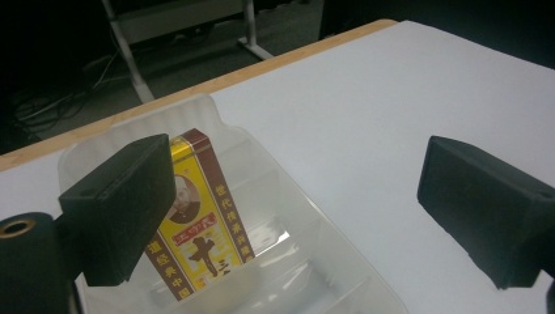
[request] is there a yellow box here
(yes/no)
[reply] yes
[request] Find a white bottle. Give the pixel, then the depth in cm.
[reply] I can't find the white bottle in this picture.
